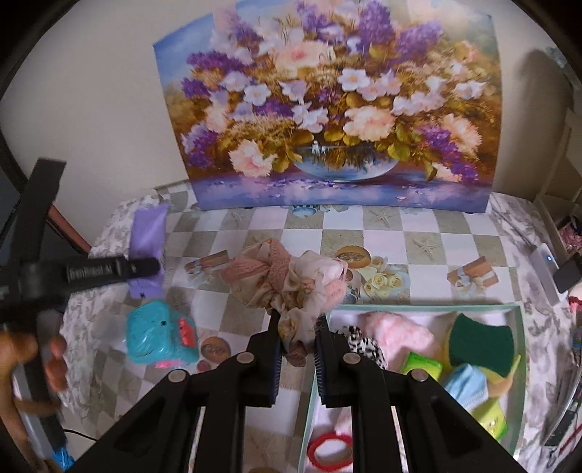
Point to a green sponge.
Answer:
(480, 342)

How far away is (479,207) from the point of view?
305 millimetres

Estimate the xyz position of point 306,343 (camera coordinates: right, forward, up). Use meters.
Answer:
(0.005, 0.097, -0.040)

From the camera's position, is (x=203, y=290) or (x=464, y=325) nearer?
(x=464, y=325)

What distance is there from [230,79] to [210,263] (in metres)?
0.32

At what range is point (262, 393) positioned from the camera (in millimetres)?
63

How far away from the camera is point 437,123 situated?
0.793ft

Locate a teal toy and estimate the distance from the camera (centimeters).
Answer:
[156,335], 22.2 centimeters

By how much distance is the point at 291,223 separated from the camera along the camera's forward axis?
383 mm

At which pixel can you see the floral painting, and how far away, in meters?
(327, 109), 0.276 meters

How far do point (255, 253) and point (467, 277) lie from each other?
316 millimetres

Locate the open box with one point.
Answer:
[520,349]

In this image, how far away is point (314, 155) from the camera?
0.33 m

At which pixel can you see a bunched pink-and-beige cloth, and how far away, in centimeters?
(287,280), 11.2 centimeters

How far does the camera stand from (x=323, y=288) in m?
0.11

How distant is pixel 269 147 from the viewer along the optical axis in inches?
13.24

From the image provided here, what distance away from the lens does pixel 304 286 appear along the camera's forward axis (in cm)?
10.9

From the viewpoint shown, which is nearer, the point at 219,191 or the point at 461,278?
the point at 461,278

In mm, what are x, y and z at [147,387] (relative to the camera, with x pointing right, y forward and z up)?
(-245, 264, -218)

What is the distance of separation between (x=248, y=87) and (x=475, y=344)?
0.47 m

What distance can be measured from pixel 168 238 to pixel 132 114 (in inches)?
13.79

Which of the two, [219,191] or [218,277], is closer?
[218,277]
